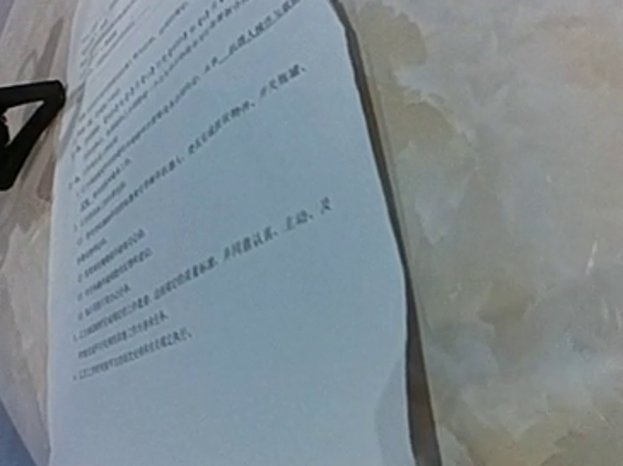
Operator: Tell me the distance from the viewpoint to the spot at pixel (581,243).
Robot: The camera is 97mm from the spot at pixel (581,243).
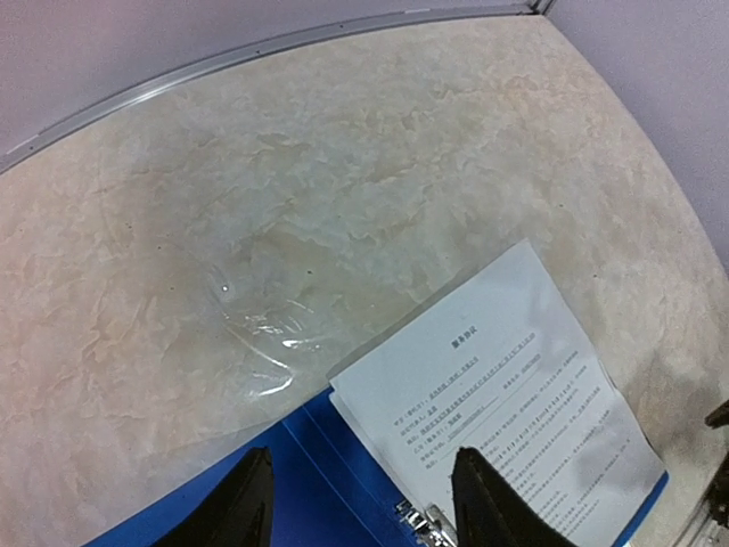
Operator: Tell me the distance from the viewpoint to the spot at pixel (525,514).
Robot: The camera is 60mm from the spot at pixel (525,514).
